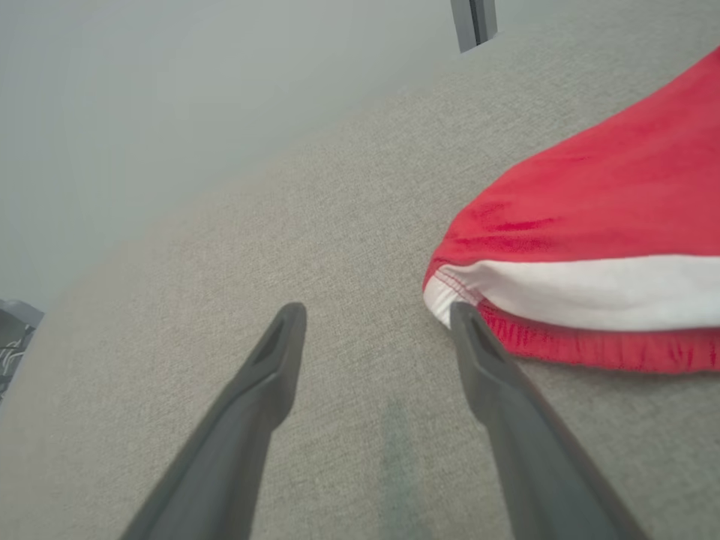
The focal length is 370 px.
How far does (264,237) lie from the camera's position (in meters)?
0.256

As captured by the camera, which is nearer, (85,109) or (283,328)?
(283,328)

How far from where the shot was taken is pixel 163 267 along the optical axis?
29.4cm

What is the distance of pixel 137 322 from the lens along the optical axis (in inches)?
10.36

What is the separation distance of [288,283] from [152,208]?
1.663ft

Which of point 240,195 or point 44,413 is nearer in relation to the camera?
point 44,413

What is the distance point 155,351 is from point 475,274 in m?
0.202

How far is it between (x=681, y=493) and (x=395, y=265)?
0.135m

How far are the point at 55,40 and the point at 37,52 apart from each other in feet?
0.089

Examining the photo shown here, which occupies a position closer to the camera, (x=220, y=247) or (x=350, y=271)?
(x=350, y=271)

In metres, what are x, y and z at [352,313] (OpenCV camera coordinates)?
(-0.003, 0.022, 0.182)

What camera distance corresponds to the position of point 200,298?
0.246 meters

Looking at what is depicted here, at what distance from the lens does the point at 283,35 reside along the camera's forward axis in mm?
493

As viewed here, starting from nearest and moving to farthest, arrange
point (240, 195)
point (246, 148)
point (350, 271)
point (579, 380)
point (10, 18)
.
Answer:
point (579, 380)
point (350, 271)
point (240, 195)
point (10, 18)
point (246, 148)

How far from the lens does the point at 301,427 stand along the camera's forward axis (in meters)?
0.159

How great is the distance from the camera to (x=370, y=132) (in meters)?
0.290

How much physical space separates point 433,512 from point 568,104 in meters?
0.220

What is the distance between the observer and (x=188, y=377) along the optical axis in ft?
0.677

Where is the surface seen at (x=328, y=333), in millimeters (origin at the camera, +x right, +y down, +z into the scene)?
(-15, 31, 181)

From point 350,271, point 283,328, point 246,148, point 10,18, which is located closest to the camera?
point 283,328

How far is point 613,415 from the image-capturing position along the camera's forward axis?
0.114 metres

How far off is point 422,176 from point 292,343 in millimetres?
161

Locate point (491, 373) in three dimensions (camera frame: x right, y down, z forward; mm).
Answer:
(28, 22, 76)
